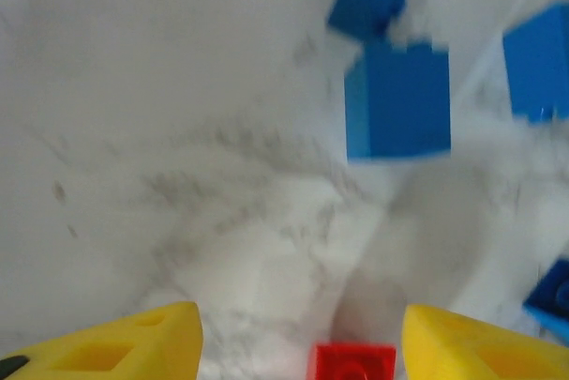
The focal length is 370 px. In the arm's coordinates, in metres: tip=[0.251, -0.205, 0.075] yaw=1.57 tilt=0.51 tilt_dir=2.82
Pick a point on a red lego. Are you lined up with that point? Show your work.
Red lego: pixel (349, 375)
Spot straight below the gripper: (278, 270)
Offset right in the image ~ 0.026 m
Offset up in the image ~ -0.037 m
Image right, in the arm's axes = (cos(yaw), sin(yaw)) = (cos(1.57), sin(1.57)) = (0.001, 1.000)
Image up, in the arm's axes = (-sin(yaw), cos(yaw)) = (-1.000, 0.001)
Move = offset right * image right + offset up * image up = 0.026 * (0.001, 1.000) + (-0.037) * (-1.000, 0.001) = (0.037, 0.026) m
Target = tip + move = (0.251, -0.205) + (0.037, 0.026) = (0.288, -0.179) m
Length of the move = sqrt(0.037**2 + 0.026**2) = 0.045 m
Lined up (within 0.02 m)? 0.045 >= 0.02, so no
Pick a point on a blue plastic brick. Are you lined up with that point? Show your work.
Blue plastic brick: pixel (396, 87)
Spot straight below the gripper: (278, 270)
Offset right in the image ~ 0.040 m
Offset up in the image ~ 0.071 m
Image right, in the arm's axes = (cos(yaw), sin(yaw)) = (cos(1.57), sin(1.57)) = (0.001, 1.000)
Image up, in the arm's axes = (-sin(yaw), cos(yaw)) = (-1.000, 0.001)
Move = offset right * image right + offset up * image up = 0.040 * (0.001, 1.000) + 0.071 * (-1.000, 0.001) = (-0.071, 0.040) m
Target = tip + move = (0.251, -0.205) + (-0.071, 0.040) = (0.180, -0.165) m
Length of the move = sqrt((-0.071)**2 + 0.040**2) = 0.081 m
Lined up (within 0.02 m)? 0.081 >= 0.02, so no
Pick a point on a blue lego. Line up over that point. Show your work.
Blue lego: pixel (563, 302)
Spot straight below the gripper: (278, 270)
Offset right in the image ~ 0.125 m
Offset up in the image ~ -0.014 m
Image right, in the arm's axes = (cos(yaw), sin(yaw)) = (cos(1.57), sin(1.57)) = (0.001, 1.000)
Image up, in the arm's axes = (-sin(yaw), cos(yaw)) = (-1.000, 0.001)
Move = offset right * image right + offset up * image up = 0.125 * (0.001, 1.000) + (-0.014) * (-1.000, 0.001) = (0.014, 0.125) m
Target = tip + move = (0.251, -0.205) + (0.014, 0.125) = (0.265, -0.080) m
Length of the move = sqrt(0.014**2 + 0.125**2) = 0.126 m
Lined up already (within 0.02 m)? 0.126 >= 0.02, so no
